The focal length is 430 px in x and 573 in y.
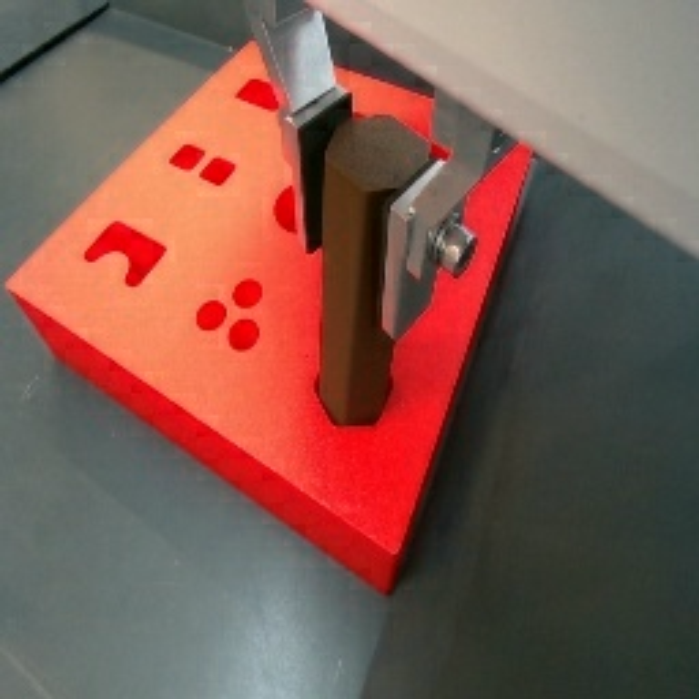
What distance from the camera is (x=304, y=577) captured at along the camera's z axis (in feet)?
0.67

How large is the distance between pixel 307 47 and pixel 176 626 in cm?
18.9

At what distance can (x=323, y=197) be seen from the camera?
13.5 cm

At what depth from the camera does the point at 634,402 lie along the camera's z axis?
0.518 feet

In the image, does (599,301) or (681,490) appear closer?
(681,490)

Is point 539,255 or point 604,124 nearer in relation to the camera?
point 604,124

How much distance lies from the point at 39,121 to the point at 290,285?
1.071ft

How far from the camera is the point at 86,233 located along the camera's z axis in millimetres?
241

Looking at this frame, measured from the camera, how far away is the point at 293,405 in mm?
189

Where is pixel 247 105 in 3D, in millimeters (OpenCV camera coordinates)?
(-66, -129, 297)

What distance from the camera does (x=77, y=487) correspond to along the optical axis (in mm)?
226

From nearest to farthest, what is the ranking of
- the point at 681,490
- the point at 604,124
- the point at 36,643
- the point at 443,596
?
the point at 604,124
the point at 681,490
the point at 443,596
the point at 36,643

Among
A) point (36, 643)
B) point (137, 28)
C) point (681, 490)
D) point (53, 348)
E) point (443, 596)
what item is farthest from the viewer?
point (137, 28)

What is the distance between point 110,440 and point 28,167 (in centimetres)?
23.4

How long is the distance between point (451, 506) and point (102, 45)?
0.49 m

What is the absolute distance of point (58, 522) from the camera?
8.56 inches

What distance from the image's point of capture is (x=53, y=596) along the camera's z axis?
0.661ft

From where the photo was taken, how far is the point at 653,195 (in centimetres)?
6.1

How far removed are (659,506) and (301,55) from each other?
15.1 centimetres

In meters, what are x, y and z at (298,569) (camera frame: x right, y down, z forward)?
(-0.021, 0.080, 0.206)

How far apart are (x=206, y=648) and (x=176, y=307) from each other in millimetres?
122

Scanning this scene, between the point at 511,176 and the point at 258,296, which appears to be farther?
the point at 511,176

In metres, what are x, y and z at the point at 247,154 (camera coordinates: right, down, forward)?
(-0.061, -0.094, 0.272)
